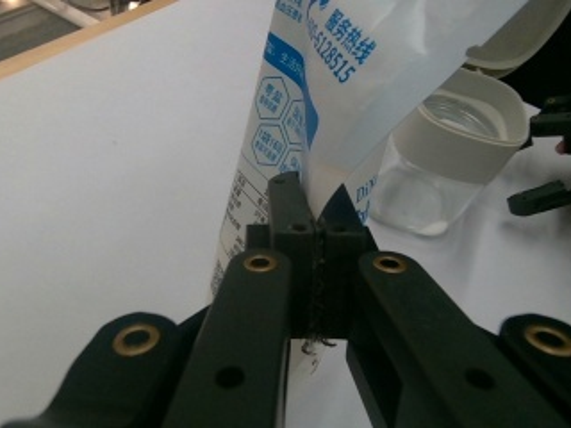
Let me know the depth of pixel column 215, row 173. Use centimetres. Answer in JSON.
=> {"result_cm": 31}
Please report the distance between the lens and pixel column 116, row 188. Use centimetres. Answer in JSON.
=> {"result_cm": 28}
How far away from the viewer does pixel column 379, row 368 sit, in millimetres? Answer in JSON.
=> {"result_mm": 76}
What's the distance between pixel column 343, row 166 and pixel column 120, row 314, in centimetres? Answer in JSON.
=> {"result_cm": 19}
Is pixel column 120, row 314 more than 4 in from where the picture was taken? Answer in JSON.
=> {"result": true}
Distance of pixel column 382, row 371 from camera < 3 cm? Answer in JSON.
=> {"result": false}
